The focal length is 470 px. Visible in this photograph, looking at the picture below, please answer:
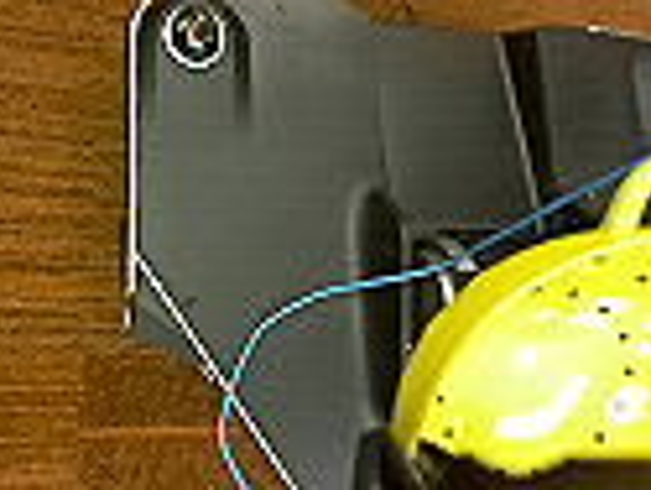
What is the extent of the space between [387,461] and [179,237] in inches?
12.99

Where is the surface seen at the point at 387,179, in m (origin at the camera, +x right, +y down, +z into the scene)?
(0.059, -0.062, 0.450)

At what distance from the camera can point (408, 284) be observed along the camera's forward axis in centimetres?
40.4

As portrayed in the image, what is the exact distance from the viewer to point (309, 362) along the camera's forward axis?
1.336ft

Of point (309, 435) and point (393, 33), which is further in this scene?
point (393, 33)

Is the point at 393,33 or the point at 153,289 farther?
the point at 393,33

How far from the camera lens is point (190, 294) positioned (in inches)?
15.67

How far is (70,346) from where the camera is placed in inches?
19.96

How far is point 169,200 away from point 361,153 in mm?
183

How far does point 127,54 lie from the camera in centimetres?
45.1

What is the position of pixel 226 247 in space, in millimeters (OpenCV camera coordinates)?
(-87, 2, 409)

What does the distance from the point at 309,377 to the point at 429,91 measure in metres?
0.34

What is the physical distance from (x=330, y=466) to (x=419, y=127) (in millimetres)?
348

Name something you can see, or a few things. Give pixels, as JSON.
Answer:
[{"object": "colander-like bowl", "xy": [575, 351]}]

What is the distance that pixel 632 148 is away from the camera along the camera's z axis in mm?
542

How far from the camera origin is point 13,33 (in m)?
0.51

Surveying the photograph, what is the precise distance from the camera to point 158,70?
0.41m
